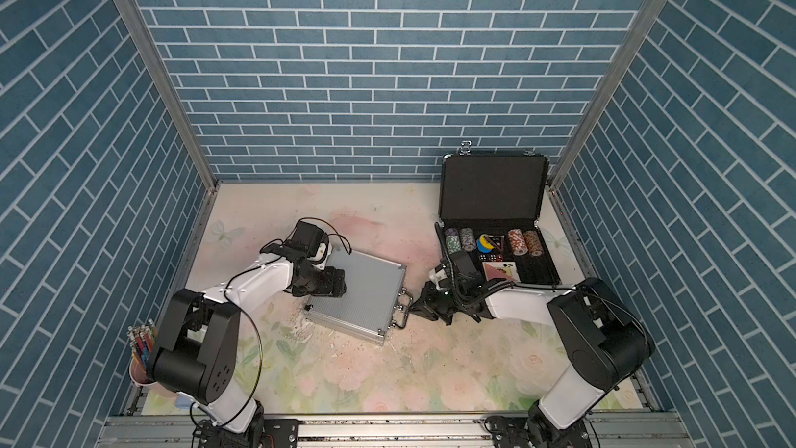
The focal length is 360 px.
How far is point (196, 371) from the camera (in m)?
0.45
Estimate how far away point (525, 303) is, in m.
0.60
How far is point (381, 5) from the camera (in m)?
0.84
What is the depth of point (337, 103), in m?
1.04
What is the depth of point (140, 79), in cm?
89.5
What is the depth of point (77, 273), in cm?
69.5
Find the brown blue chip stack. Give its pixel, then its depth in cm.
(534, 247), 102.2 cm
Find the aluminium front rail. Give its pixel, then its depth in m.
(122, 443), 0.761 m
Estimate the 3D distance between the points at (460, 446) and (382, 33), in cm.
94.9
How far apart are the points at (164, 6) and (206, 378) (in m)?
0.84
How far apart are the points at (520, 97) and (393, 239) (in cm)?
54.5
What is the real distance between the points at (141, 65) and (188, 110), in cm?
16.9
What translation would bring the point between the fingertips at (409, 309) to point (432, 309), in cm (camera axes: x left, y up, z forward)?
-4.5, 2.2, -8.9
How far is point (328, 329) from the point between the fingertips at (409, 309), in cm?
21.0
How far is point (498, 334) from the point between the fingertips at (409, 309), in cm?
23.1
